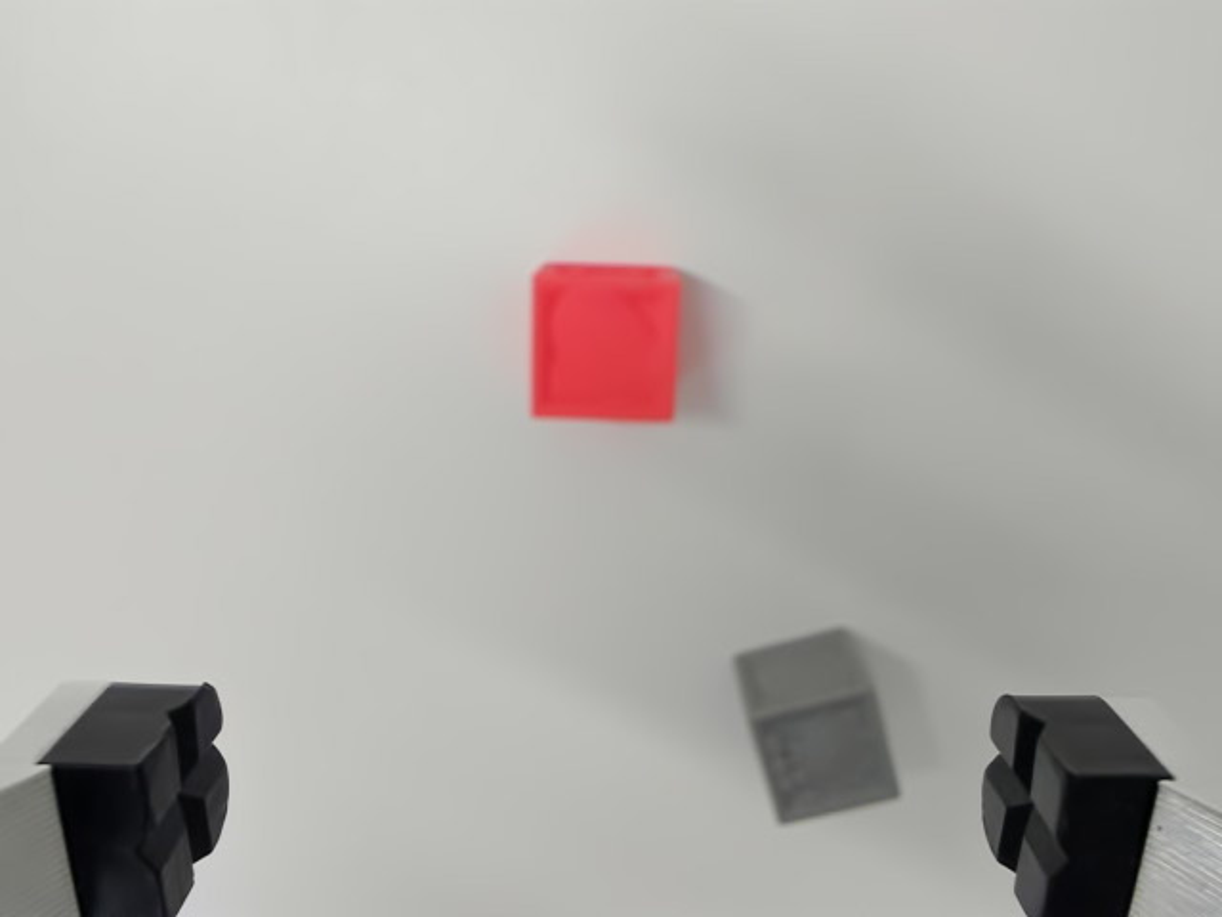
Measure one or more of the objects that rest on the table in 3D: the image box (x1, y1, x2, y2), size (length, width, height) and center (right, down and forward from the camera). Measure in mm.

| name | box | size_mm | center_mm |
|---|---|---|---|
| gray cube | [735, 629, 899, 821] | [58, 53, 54] | [90, 115, 428] |

